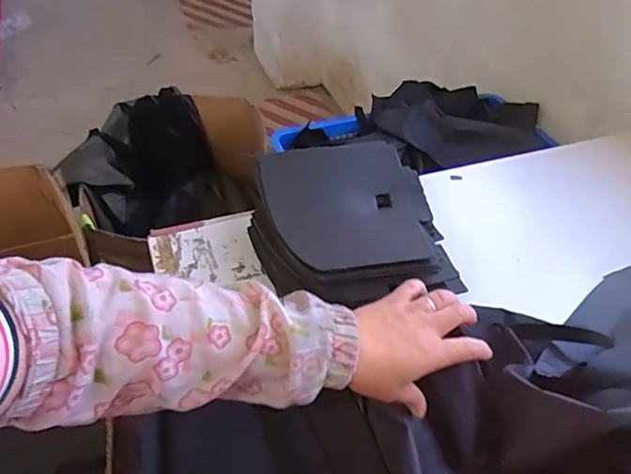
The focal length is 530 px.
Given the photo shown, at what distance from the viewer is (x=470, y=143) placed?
3.555ft

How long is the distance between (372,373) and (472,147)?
0.775 m

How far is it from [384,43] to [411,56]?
0.144 m

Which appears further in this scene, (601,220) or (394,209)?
(601,220)

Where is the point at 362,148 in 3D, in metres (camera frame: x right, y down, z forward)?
(0.065, -0.120, 0.721)

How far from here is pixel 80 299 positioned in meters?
0.340

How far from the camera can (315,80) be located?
7.312ft

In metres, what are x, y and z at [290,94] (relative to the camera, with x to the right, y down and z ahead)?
(-0.105, -0.608, 2.290)

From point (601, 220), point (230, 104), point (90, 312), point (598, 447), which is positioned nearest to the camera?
point (90, 312)

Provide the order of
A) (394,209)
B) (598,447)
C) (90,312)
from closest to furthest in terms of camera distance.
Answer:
(90,312)
(598,447)
(394,209)

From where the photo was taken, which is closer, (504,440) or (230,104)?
(504,440)

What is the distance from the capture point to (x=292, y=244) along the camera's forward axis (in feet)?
2.049

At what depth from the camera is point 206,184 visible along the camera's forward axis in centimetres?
148.9

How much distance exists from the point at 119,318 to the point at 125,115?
1069mm

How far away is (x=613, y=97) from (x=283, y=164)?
29.12 inches

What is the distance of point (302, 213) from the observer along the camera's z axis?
654 millimetres

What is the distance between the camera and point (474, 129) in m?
1.090

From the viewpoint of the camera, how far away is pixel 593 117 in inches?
41.79

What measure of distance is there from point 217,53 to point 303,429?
7.643 feet

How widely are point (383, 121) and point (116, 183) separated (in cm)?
60.2

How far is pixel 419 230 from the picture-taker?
0.640m

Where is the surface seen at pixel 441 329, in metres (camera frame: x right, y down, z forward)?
(0.110, 0.080, 0.458)

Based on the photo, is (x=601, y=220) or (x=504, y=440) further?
(x=601, y=220)
